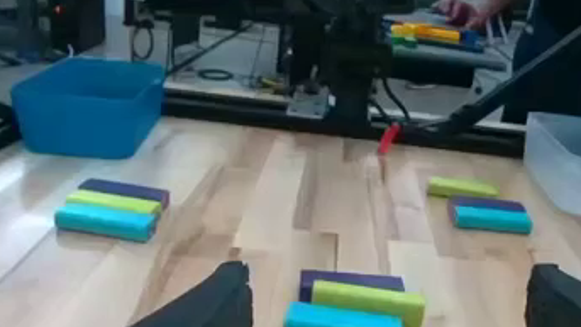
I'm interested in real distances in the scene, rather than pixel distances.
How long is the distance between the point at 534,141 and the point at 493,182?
96 mm

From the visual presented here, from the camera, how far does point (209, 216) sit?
50.0 centimetres

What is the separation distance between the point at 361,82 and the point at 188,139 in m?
0.235

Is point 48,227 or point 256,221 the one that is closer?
point 48,227

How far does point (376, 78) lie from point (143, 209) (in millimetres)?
375

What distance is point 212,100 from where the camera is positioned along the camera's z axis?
2.586ft

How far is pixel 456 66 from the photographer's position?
3.768 feet

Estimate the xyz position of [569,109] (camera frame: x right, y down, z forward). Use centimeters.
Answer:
(39.3, -7.7, 74.0)

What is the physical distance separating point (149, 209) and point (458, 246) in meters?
0.272

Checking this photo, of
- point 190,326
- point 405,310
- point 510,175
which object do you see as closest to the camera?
point 190,326

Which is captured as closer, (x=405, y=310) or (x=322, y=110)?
(x=405, y=310)

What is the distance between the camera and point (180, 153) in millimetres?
637

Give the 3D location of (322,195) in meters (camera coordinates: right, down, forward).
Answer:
(0.034, 0.033, 0.563)

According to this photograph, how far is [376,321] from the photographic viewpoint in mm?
349

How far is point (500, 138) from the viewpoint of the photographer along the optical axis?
74.3 cm

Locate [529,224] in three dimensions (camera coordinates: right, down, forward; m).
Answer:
(0.232, 0.059, 0.510)

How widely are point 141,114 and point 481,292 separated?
413 mm

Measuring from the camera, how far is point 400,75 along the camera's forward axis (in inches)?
46.31

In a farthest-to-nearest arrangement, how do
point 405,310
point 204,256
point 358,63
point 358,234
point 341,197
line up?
1. point 358,63
2. point 341,197
3. point 358,234
4. point 204,256
5. point 405,310

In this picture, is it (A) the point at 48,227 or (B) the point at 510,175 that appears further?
(B) the point at 510,175

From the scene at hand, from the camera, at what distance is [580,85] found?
0.724 meters

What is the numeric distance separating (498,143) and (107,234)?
1.716ft

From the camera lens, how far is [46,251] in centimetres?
42.8
